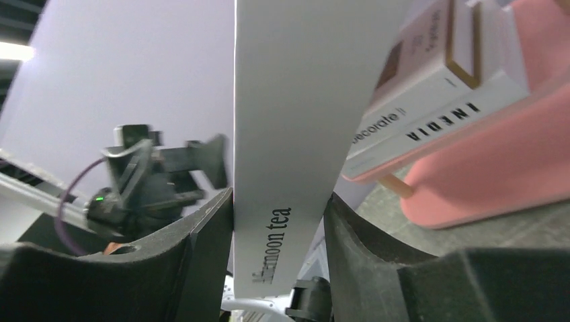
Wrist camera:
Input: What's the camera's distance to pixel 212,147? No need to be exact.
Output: Its depth is about 14 inches.
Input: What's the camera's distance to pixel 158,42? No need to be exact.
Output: Its depth is about 27 inches.
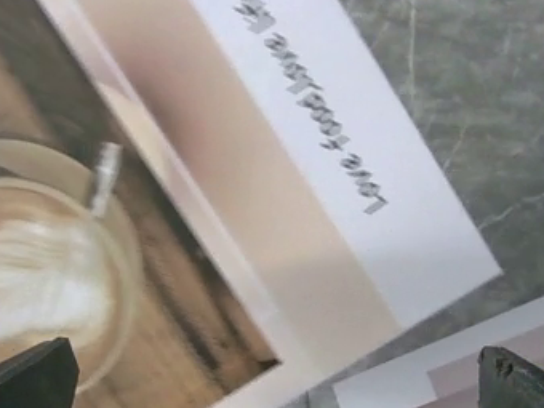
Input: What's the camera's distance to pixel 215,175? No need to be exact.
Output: Its depth is about 7 inches.
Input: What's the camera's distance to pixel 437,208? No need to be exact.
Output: Its depth is about 7 inches.
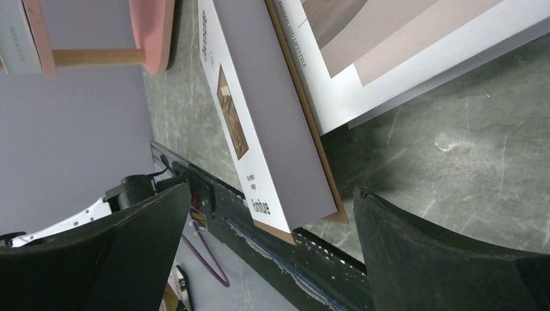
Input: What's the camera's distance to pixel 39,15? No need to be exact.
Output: Its depth is about 14 inches.
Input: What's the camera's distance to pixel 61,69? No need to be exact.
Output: Its depth is about 25 inches.
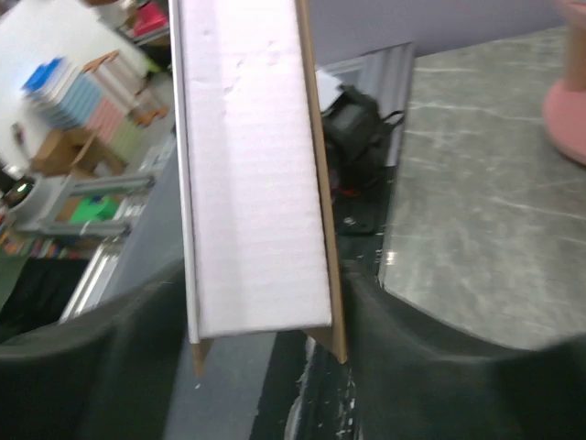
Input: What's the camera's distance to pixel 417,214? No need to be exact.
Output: Its depth is about 21 inches.
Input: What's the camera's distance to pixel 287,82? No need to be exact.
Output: Its depth is about 5 inches.
